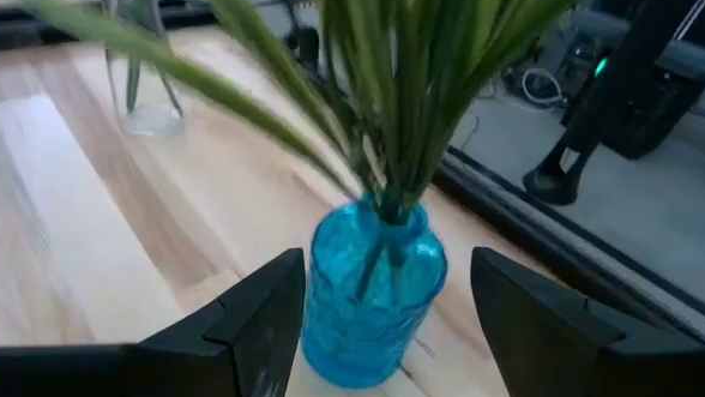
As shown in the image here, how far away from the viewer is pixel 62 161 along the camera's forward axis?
30.9cm

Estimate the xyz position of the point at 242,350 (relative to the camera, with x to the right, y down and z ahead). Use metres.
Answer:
(-0.017, 0.024, 0.061)

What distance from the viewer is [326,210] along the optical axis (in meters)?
0.31

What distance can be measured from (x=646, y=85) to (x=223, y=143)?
2639mm

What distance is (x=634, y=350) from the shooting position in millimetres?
55

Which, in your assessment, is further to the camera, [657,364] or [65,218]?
[65,218]

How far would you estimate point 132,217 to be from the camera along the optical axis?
277mm

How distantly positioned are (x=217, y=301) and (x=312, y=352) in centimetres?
14.9

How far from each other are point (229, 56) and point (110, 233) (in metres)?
0.30

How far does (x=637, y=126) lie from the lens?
2.29 m

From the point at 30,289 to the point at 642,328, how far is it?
11.45 inches

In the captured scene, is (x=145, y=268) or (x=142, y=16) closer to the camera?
(x=145, y=268)

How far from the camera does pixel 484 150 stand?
2116 millimetres

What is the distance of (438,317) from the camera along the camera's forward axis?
0.26m

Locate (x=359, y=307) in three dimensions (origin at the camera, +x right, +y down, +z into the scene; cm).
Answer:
(0.3, 4.6, 16.2)

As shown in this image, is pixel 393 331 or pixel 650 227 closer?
pixel 393 331

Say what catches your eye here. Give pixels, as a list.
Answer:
- blue glass vase [372, 295]

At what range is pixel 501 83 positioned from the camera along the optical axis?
2.84 meters
